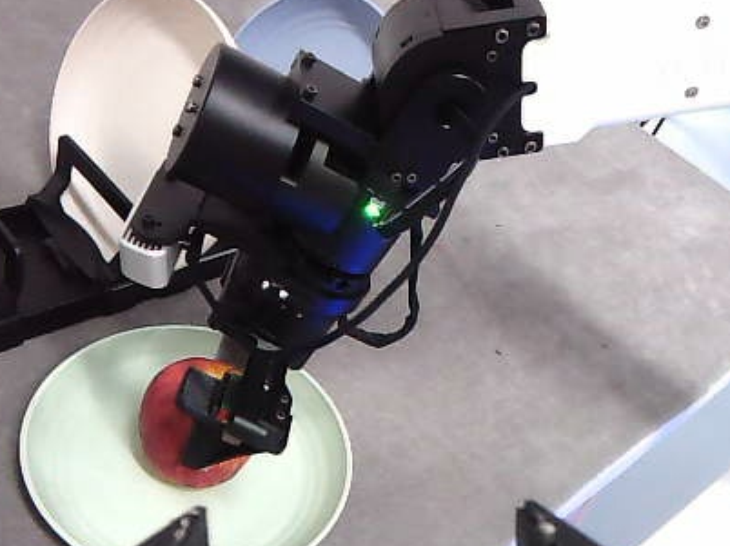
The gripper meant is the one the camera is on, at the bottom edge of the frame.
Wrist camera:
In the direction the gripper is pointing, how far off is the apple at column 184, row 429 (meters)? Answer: Around 0.308 m.
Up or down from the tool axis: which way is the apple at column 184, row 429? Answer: Down.
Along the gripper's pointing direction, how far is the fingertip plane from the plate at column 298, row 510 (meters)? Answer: Around 0.336 m.
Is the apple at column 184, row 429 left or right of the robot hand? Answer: Left.
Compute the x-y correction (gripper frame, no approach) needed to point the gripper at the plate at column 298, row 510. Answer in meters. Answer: Left: 0.041 m, down: 0.194 m.
